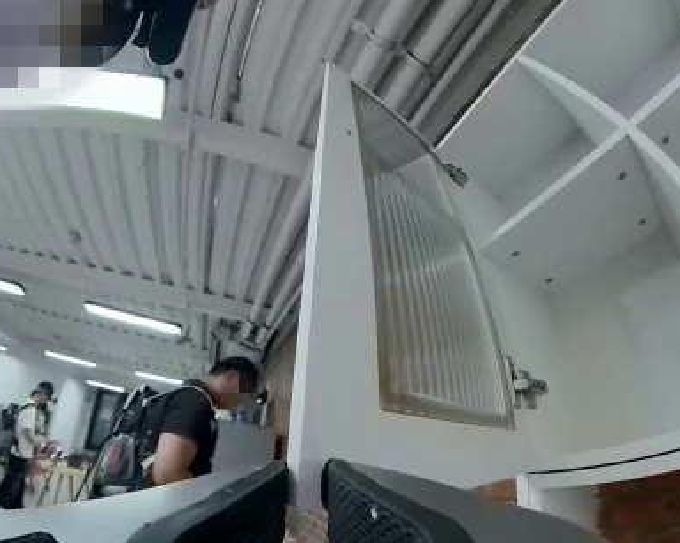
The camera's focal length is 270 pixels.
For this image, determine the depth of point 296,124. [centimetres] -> 150.5 centimetres
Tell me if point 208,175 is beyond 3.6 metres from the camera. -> no
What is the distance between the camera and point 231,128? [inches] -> 55.8 inches
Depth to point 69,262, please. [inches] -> 86.6 inches
